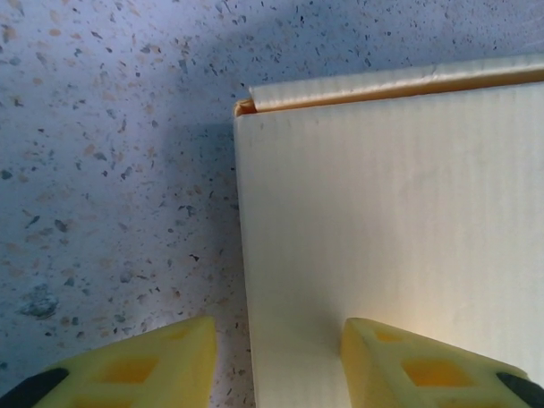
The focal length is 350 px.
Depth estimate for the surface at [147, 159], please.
roughly 4.1 inches
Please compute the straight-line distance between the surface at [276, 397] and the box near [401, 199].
roughly 2.7 inches
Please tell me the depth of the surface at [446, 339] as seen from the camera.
roughly 3.9 inches
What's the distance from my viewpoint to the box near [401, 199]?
roughly 3.9 inches
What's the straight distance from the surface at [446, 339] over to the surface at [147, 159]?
roughly 4.1 inches
